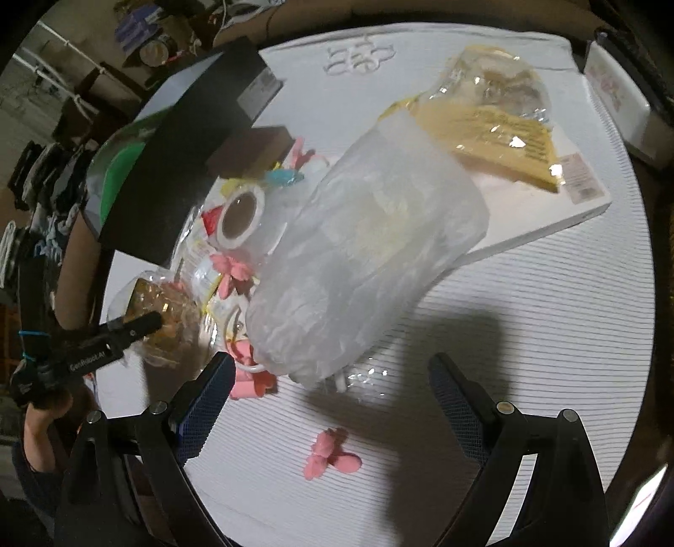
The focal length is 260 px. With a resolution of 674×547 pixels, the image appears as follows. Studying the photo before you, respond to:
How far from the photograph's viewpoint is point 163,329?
21.8 cm

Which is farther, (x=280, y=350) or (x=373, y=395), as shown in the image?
(x=373, y=395)

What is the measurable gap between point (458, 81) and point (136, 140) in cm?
39.7

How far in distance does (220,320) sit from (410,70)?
394 millimetres

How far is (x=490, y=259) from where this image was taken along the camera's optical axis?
0.555ft

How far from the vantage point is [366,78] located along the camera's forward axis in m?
0.275

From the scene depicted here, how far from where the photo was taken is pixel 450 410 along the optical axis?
8.2 centimetres

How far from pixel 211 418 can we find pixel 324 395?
0.124m

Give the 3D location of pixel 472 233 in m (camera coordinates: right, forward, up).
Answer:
(0.093, 0.150, 0.031)

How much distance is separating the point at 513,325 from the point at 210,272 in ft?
0.971

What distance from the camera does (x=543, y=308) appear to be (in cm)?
14.6

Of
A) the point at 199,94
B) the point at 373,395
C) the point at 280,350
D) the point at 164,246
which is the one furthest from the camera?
the point at 164,246

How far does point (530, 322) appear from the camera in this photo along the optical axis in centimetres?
14.9

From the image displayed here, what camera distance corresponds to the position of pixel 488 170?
0.160m

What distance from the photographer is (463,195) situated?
15.1 cm

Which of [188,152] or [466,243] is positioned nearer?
[466,243]

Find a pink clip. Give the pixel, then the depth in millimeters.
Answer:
(331, 458), 161 millimeters

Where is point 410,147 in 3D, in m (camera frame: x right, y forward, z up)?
(0.052, 0.145, 0.085)
